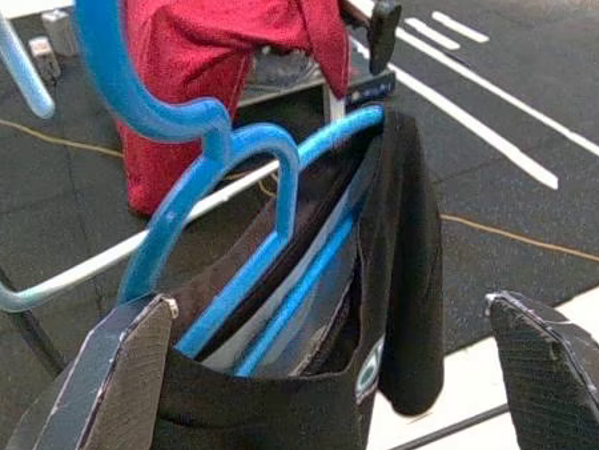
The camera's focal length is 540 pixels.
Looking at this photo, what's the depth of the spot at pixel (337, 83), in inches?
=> 47.1 in.
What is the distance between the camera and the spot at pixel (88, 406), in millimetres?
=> 71 mm.
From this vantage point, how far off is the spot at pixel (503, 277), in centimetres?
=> 109.0 cm.
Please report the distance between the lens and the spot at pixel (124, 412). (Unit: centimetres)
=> 7.9 cm.
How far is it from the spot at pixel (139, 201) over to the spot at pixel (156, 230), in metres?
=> 1.179 m.
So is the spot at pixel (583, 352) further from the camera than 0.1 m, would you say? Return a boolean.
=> False
